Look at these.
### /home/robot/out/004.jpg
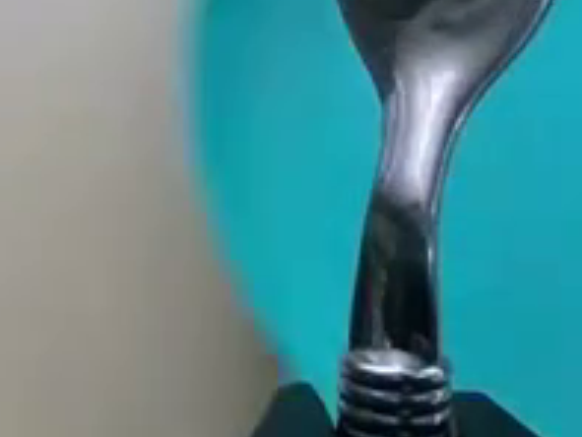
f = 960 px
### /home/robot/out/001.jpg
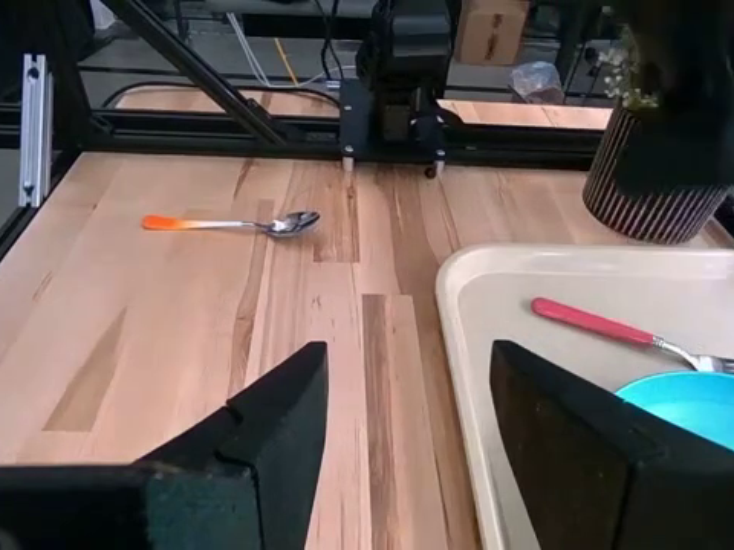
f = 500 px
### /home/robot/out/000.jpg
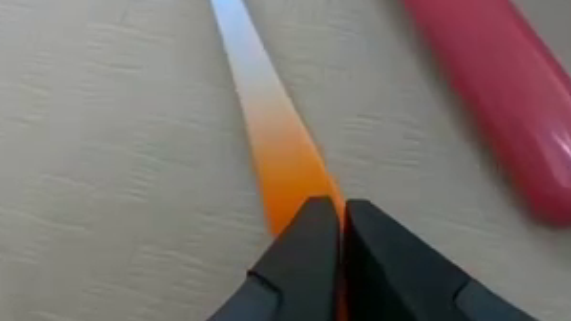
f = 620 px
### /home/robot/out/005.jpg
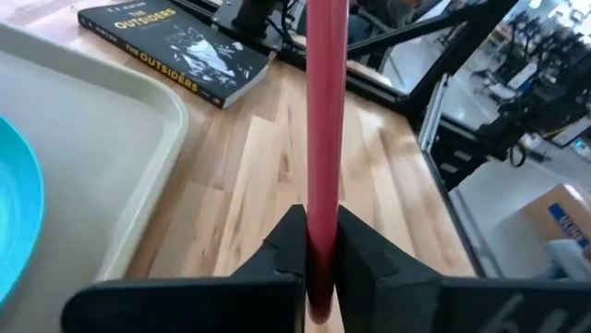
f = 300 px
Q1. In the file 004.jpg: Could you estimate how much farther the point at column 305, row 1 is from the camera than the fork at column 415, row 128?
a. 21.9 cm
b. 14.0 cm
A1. b

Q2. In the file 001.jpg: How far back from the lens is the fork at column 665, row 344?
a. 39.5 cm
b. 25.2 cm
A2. a

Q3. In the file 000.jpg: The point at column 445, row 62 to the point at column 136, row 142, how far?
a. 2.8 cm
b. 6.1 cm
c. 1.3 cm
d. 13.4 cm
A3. b

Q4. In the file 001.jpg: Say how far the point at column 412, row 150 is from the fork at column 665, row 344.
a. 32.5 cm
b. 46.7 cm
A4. a

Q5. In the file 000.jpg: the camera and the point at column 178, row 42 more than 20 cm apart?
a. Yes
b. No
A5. b

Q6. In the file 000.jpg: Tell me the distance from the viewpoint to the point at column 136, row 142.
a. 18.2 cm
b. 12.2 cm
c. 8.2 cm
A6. b

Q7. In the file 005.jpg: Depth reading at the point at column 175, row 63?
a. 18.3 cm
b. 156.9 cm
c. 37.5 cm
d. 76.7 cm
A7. c

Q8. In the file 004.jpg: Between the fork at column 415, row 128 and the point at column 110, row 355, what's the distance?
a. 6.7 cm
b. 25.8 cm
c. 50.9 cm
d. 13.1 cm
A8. d

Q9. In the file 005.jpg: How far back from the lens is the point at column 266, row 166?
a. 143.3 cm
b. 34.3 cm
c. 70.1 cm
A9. b

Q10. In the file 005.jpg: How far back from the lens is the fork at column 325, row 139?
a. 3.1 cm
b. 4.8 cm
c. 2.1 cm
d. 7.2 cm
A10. d

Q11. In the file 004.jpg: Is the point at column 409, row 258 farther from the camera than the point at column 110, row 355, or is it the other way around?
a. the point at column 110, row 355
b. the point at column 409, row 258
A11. a

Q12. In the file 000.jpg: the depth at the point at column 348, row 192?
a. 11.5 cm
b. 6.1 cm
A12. a

